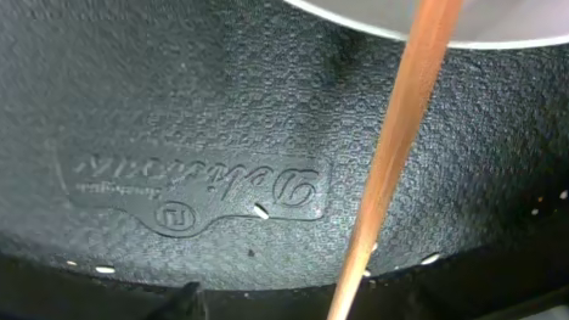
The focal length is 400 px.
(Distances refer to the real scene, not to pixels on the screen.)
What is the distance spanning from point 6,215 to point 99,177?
41mm

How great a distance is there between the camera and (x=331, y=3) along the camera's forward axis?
0.078 m

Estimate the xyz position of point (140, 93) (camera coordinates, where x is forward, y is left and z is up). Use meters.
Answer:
(0.111, 0.040, 0.019)

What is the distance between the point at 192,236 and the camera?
0.467ft

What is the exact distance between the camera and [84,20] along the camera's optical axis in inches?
3.94

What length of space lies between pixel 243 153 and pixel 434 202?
0.066 metres

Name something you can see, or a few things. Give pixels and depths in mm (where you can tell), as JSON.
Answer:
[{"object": "round black tray", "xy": [158, 88], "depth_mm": 110}, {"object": "wooden chopstick", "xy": [400, 149]}]

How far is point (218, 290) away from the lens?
0.160m

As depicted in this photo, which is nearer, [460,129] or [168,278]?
[460,129]

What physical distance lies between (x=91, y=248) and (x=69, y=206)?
0.021 metres

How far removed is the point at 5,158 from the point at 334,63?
105mm

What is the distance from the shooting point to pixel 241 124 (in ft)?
0.381

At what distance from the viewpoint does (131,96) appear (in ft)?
0.367

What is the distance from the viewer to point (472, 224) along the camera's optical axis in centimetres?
13.7

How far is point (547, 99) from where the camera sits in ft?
0.359

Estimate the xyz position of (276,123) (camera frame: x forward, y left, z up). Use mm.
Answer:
(116, 2, 11)

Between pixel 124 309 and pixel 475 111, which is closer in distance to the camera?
pixel 475 111
